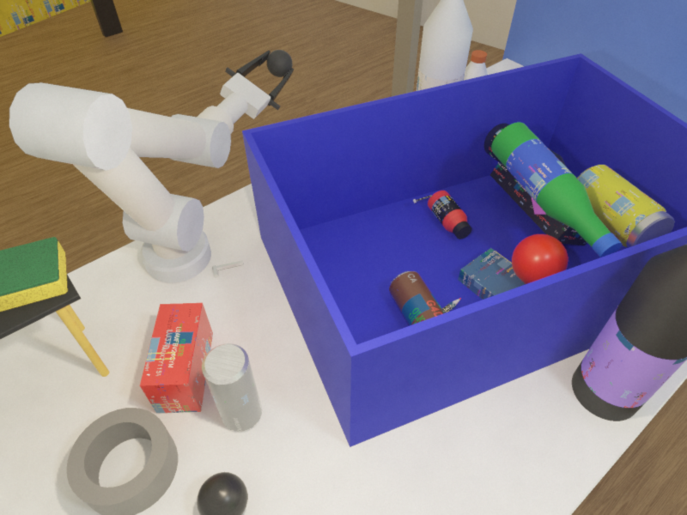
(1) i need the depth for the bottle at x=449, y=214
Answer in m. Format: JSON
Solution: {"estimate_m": 0.877}
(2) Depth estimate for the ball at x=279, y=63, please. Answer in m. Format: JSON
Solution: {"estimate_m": 1.101}
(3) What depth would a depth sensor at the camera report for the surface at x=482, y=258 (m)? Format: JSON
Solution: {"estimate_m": 0.823}
